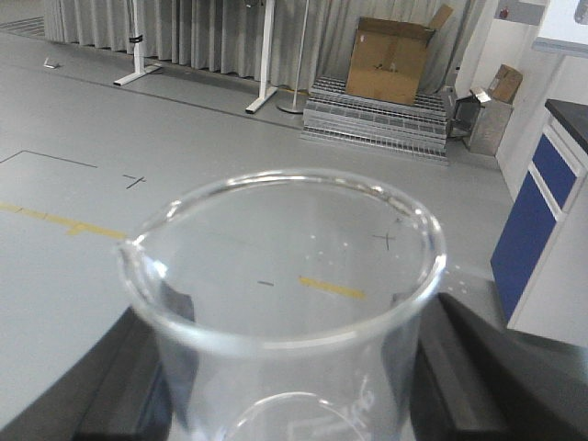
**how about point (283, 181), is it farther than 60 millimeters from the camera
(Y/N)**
Y

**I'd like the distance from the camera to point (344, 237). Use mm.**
140 millimeters

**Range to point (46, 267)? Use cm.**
164.2 centimeters

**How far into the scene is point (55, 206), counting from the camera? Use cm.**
198.0 centimeters

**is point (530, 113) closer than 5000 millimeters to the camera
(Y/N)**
Y

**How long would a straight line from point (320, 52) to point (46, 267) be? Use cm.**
275.0 centimeters

